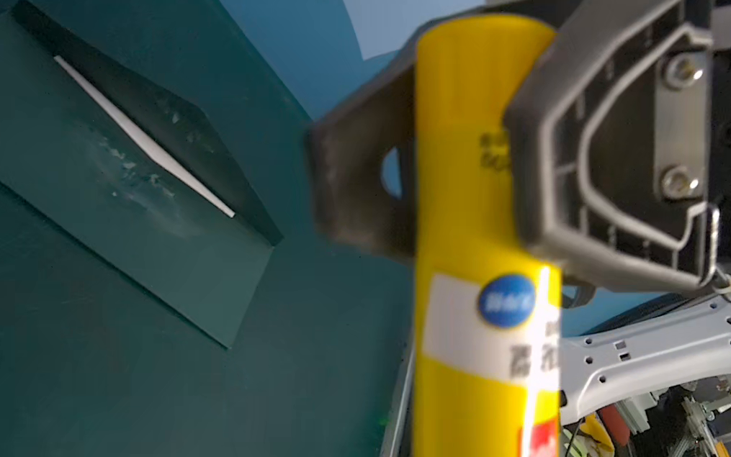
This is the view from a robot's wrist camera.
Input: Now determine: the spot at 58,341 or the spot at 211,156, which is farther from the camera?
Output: The spot at 211,156, by depth.
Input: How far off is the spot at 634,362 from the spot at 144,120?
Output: approx 43 centimeters
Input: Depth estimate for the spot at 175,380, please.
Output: I'd estimate 31 centimeters.
